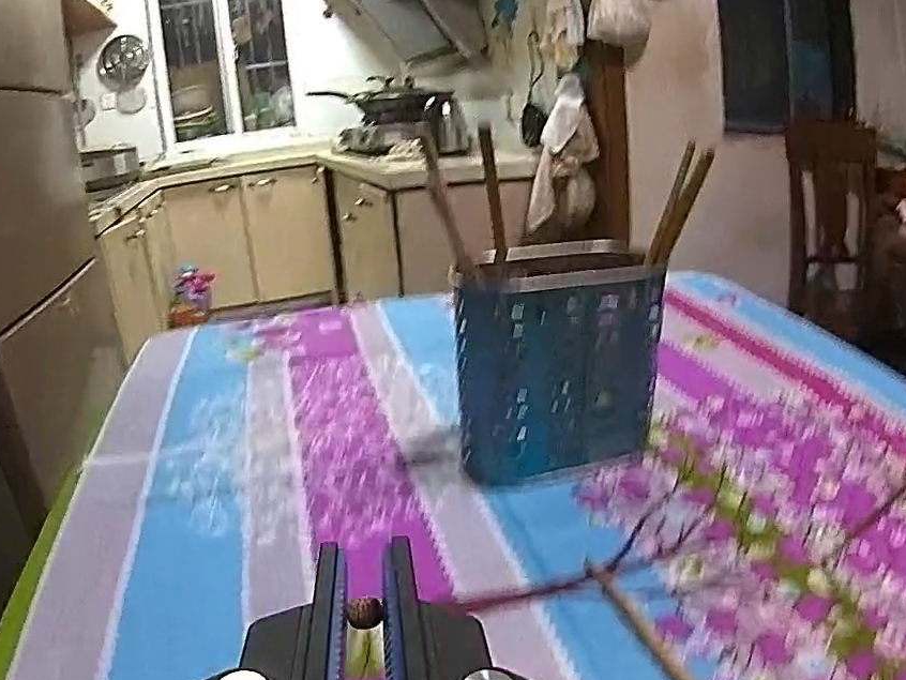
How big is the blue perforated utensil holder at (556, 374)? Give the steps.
Physical span ≈ 16.0 cm
Edge pixels: (558, 245), (565, 470)
Apparent span = √((565 - 558)² + (470 - 245)²) = 225 px
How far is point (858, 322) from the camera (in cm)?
157.1
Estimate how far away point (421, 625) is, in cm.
9.4
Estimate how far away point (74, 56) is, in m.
2.998
